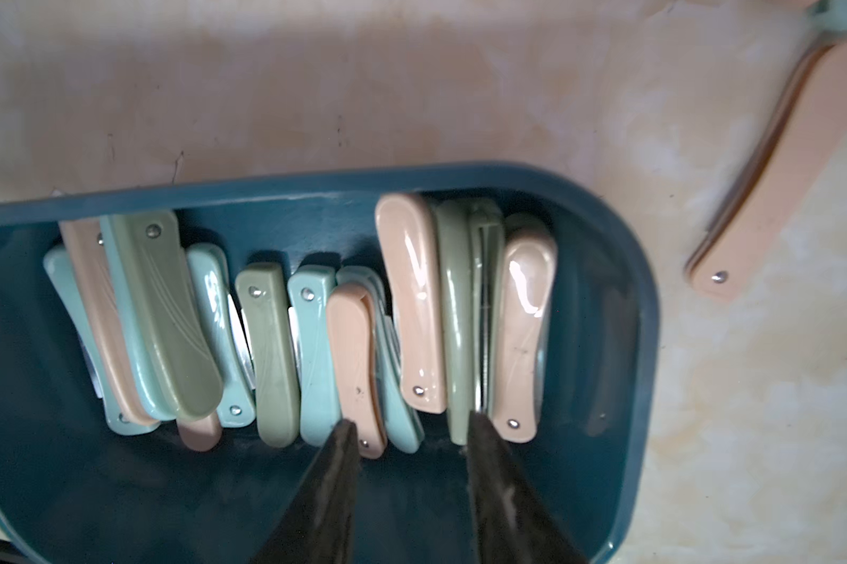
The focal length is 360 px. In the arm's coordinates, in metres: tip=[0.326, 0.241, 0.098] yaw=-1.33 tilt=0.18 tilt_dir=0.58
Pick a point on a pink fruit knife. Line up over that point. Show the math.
Pink fruit knife: pixel (412, 301)
Spot straight below the gripper: (425, 323)
Offset right in the image ≈ -0.006 m
Offset up in the image ≈ 0.009 m
Image right, in the arm's axes = (cos(yaw), sin(yaw)) = (cos(-1.33), sin(-1.33)) = (0.238, -0.971)
Image up, in the arm's axes = (-sin(yaw), cos(yaw)) = (0.971, 0.238)
Move = offset right · image right + offset up · image up = -0.006 · (0.238, -0.971) + 0.009 · (0.971, 0.238) = (0.007, 0.008) m
Goal = tip + move = (0.326, 0.241) + (0.007, 0.008) = (0.333, 0.249) m
Length of the move = √(0.007² + 0.008²) = 0.011 m
Lined up before the move (within 0.02 m)? 0.011 < 0.02, so yes
